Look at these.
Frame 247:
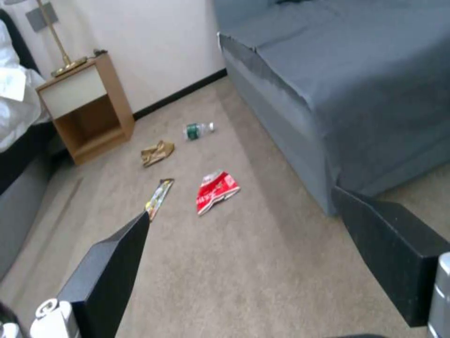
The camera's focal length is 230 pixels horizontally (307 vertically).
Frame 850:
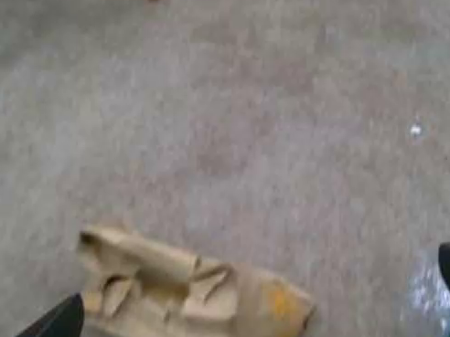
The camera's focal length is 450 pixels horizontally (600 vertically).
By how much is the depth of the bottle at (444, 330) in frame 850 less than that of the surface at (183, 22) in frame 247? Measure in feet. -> 4.7 feet
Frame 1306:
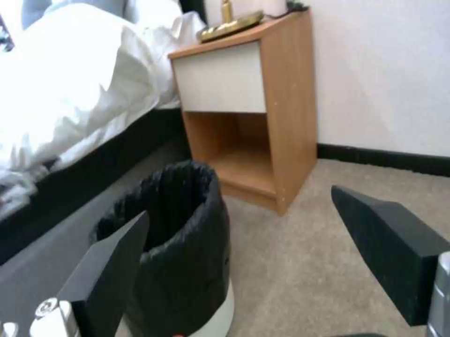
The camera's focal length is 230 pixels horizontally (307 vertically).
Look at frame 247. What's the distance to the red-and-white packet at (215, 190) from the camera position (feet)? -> 2.8 feet
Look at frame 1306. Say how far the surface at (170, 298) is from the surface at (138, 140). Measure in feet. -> 1.9 feet
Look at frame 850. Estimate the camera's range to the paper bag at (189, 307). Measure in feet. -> 1.0 feet
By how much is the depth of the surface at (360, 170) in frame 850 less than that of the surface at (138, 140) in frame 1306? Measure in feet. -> 1.4 feet
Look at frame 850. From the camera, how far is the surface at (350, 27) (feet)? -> 2.0 feet
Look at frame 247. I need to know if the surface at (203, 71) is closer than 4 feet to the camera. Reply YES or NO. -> NO
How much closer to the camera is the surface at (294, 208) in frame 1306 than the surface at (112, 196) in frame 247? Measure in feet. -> 1.2 feet
